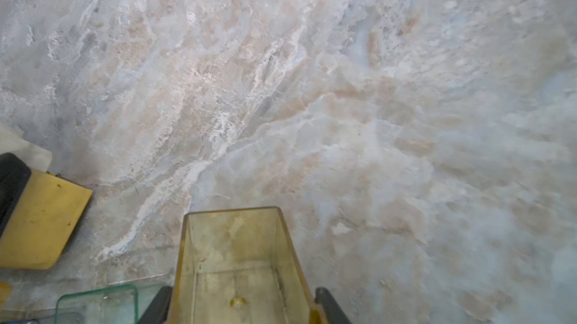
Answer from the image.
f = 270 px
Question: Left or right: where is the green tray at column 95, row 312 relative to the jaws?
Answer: left

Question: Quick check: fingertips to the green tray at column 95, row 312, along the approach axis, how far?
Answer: 41mm

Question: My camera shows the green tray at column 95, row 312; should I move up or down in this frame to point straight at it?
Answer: down

